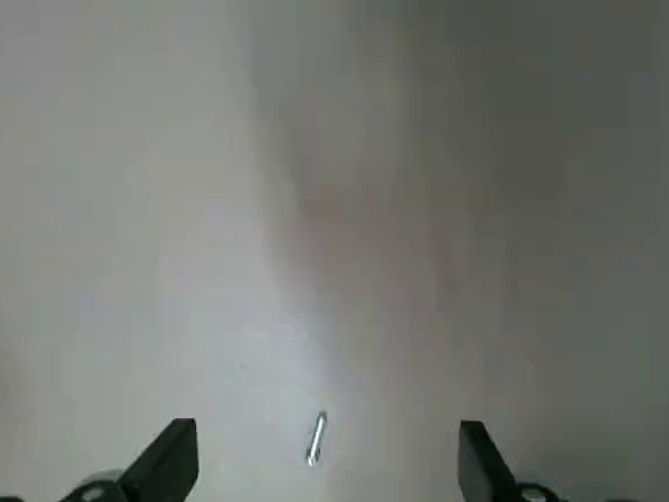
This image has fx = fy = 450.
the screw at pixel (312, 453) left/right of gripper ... left
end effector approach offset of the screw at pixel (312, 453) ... 5.3 inches
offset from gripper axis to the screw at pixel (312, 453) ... left 0.9 inches and down 3.3 inches
